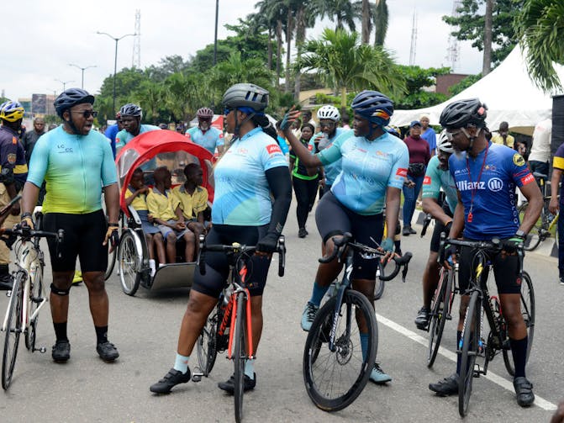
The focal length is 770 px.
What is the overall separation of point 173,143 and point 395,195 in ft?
12.5

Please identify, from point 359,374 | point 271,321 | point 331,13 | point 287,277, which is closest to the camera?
point 359,374

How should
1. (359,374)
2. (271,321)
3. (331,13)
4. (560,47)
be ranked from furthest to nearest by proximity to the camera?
(331,13) → (560,47) → (271,321) → (359,374)

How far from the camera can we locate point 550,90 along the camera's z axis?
1614 centimetres

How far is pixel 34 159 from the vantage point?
19.3 ft

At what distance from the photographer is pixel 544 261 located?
457 inches

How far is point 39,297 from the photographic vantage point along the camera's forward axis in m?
6.32

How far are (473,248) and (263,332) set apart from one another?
7.84ft

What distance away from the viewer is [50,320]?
7400 millimetres

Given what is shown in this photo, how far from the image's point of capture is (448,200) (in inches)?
269

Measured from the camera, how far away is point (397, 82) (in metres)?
26.4

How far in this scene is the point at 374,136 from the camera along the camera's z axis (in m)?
5.66

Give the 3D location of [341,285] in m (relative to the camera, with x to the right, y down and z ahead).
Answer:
(0.40, 0.49, 5.12)

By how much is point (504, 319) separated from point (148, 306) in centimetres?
396

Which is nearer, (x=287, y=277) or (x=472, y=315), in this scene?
(x=472, y=315)

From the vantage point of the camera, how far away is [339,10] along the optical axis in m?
61.9

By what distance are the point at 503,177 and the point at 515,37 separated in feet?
40.5

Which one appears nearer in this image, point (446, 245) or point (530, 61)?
point (446, 245)

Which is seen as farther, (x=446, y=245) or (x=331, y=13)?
(x=331, y=13)

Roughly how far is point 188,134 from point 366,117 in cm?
811

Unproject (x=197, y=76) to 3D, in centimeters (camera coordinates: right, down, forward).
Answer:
(-610, -983, 5612)

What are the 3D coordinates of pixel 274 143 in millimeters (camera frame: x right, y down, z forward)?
(-51, -464, 5266)

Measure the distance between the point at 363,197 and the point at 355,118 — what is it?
22.4 inches
